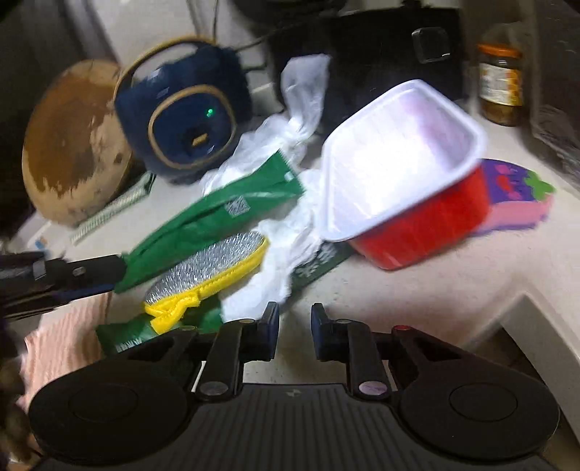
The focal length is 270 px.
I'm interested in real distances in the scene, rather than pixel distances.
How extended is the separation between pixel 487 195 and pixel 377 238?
7.6 cm

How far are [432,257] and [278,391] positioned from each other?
6.60 inches

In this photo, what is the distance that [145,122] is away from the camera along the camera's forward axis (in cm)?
30.0

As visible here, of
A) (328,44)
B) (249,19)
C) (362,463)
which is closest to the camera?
(362,463)

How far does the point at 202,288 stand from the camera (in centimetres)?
16.6

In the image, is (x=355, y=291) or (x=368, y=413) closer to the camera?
(x=368, y=413)

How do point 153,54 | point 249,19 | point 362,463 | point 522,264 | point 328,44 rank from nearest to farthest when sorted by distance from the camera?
1. point 362,463
2. point 522,264
3. point 328,44
4. point 153,54
5. point 249,19

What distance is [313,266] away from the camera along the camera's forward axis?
7.26 inches

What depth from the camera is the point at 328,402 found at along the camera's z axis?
0.05 metres

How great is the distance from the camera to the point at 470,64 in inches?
9.33

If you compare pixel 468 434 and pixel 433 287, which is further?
pixel 433 287

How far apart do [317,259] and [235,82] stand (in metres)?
0.31

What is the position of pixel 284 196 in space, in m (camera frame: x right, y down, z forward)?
(-0.006, -0.035, 0.195)

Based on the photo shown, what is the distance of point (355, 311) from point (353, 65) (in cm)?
23.7

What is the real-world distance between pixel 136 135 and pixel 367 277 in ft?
1.19

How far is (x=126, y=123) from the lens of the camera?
0.32 meters

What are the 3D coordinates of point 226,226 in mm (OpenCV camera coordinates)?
(-51, -14, 206)

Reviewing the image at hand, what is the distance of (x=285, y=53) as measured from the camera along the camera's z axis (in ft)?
0.95

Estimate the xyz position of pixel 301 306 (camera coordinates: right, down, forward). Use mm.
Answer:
(7, 45, 191)

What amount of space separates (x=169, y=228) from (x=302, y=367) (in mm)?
161

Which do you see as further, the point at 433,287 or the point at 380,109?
the point at 380,109

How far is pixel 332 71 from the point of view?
0.775ft

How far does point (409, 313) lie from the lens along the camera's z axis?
160 millimetres
